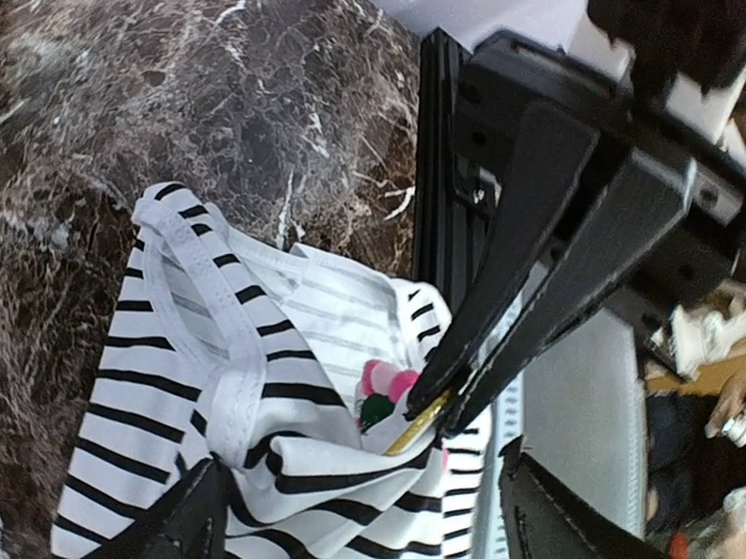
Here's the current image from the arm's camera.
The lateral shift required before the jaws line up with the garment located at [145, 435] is 9.5 cm left.
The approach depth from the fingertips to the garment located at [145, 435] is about 5.6 cm.
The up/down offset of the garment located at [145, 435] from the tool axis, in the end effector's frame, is 5.3 cm down.
